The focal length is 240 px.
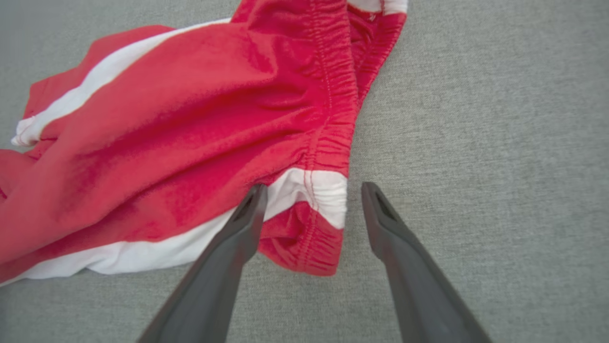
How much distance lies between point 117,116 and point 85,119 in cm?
2.2

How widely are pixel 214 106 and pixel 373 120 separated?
0.286ft

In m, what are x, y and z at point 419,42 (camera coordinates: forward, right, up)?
(0.145, 0.072, 0.080)

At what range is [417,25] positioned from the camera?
0.148m

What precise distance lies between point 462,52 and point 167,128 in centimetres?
17.2

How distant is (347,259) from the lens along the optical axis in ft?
0.399

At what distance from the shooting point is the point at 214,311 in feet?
0.200

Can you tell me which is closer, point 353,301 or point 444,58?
point 353,301

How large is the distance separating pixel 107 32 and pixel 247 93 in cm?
18.5

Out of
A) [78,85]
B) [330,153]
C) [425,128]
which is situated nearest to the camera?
[330,153]

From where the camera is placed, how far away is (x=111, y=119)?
109mm

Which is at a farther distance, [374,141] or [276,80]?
[374,141]

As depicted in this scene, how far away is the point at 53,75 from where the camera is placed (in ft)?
0.636

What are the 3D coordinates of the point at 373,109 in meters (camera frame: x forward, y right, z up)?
(0.138, 0.041, 0.036)

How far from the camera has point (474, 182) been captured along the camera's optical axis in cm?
12.0

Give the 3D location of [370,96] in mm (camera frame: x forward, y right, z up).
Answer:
(140, 40, 44)

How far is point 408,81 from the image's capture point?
0.455 ft

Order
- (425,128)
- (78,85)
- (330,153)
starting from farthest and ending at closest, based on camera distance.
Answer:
(78,85), (425,128), (330,153)

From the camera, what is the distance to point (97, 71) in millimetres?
136

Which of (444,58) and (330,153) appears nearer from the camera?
(330,153)

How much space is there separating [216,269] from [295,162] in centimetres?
5.6

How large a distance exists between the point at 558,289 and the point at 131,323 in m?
0.228

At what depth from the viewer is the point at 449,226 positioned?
118mm
